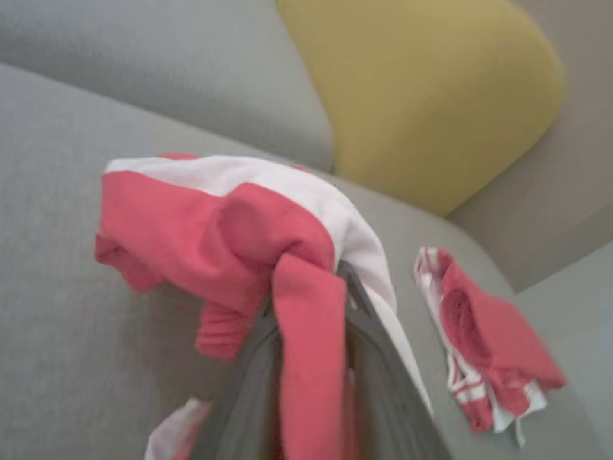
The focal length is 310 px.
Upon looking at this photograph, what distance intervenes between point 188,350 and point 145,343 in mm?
22

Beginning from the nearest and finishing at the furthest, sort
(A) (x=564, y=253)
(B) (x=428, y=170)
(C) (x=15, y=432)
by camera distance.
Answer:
(C) (x=15, y=432)
(B) (x=428, y=170)
(A) (x=564, y=253)

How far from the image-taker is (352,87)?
66.0cm

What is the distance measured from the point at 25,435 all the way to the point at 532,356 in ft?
1.379

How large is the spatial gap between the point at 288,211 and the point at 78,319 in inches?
5.40

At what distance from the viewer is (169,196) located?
3.85 inches

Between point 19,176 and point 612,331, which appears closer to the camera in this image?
point 19,176

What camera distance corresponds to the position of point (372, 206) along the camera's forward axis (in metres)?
0.438

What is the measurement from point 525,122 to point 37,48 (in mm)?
726

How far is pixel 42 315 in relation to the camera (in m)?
0.145

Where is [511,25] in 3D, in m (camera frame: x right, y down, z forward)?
(0.308, -0.308, 0.459)

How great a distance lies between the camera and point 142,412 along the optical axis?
0.142 metres

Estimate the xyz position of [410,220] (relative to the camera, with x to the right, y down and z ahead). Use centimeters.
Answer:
(16.3, -1.4, 48.2)

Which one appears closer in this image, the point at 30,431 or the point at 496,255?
the point at 30,431

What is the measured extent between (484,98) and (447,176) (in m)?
0.162

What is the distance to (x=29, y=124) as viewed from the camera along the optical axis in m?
0.214

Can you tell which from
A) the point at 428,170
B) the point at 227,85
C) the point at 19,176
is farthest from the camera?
the point at 428,170

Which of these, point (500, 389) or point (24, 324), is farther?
point (500, 389)

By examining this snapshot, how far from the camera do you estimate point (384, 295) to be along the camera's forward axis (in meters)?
0.104

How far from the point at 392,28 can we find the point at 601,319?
789 millimetres

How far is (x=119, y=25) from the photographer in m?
0.405

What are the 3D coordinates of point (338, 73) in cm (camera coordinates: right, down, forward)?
(7.2, -35.4, 71.5)

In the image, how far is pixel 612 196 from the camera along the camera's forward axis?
0.523 m
